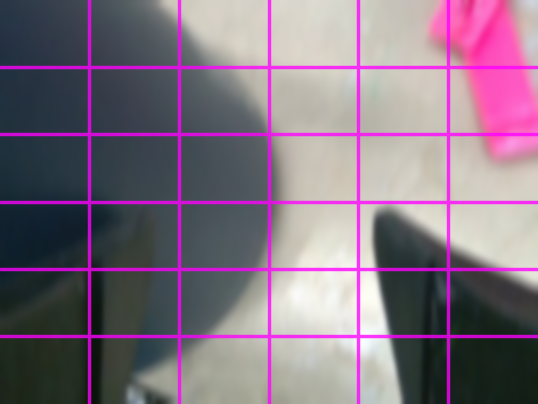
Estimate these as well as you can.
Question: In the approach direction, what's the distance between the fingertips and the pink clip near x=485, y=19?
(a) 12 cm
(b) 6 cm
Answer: a

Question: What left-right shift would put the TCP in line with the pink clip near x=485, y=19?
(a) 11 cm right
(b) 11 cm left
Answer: a

